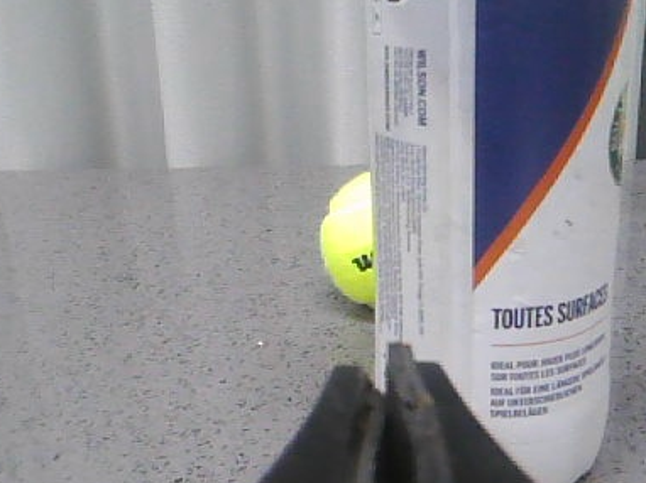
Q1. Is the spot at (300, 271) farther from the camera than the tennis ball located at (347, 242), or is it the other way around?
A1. the spot at (300, 271)

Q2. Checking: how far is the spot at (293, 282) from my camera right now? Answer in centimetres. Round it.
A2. about 44 centimetres

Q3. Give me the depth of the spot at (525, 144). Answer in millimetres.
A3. about 207 millimetres

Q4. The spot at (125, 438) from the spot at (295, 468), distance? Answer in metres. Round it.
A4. about 0.23 metres

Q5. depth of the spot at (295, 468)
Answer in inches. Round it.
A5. about 4 inches

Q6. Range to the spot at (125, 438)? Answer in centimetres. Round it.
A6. about 31 centimetres

